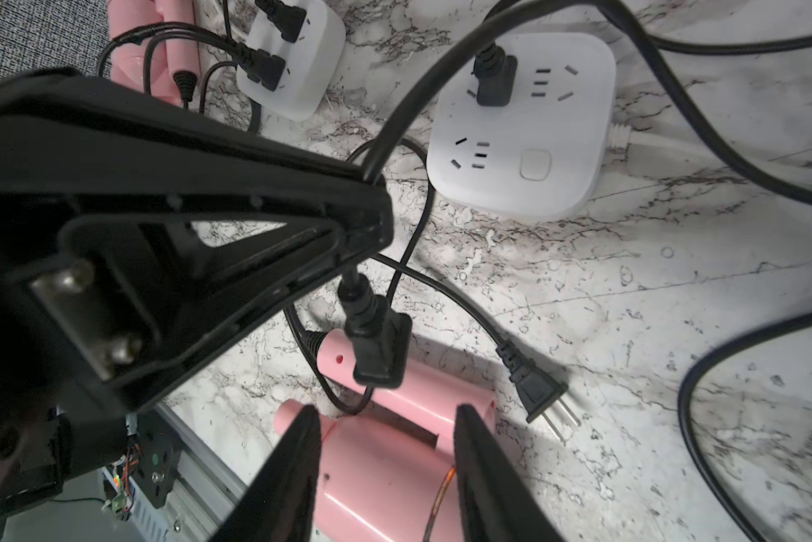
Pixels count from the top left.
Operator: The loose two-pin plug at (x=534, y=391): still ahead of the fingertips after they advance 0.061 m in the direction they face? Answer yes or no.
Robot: yes
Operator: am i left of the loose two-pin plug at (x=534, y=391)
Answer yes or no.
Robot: yes
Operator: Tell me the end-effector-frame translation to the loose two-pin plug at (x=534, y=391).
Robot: right by 0.082 m, down by 0.080 m and forward by 0.079 m
